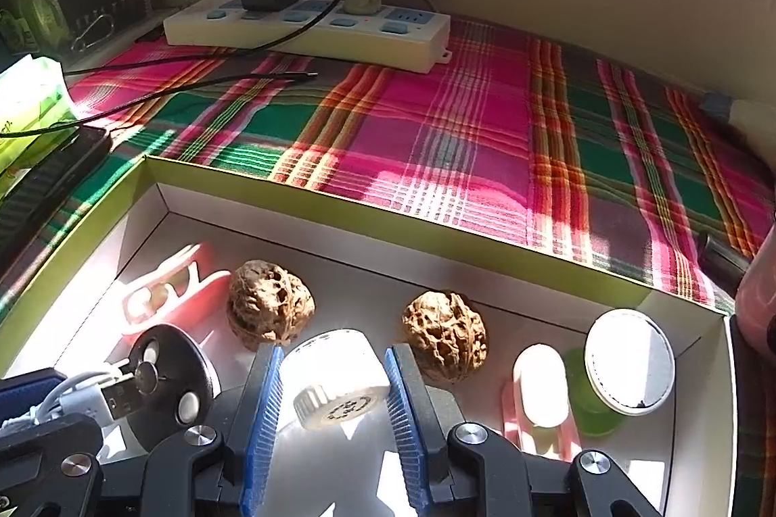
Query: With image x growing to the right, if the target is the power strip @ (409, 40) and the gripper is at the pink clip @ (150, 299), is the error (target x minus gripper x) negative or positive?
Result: positive
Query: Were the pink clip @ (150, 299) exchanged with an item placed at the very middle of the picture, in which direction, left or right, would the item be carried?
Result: left
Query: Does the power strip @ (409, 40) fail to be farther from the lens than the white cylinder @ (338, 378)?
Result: no
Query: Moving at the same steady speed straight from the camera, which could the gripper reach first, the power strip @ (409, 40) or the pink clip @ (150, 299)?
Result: the pink clip
